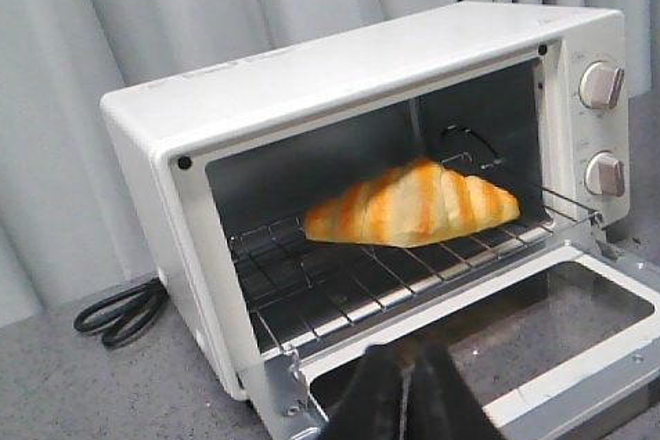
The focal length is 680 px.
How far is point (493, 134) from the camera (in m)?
0.60
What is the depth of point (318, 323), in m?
0.48
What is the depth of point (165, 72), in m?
0.64
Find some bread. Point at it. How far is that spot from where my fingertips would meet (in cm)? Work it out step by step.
Where the fingertips would meet: pixel (402, 393), depth ≈ 11.6 cm
Bread: pixel (421, 202), depth ≈ 46.2 cm
Forward = object depth − fingertip depth = 46.2 − 11.6 = 34.6 cm
Right of the fingertips ≈ 1.2 cm
Down from the fingertips ≈ -3.1 cm
Distance = √(forward² + right² + down²) = √(34.6² + 1.2² + (-3.1)²) = 34.8 cm
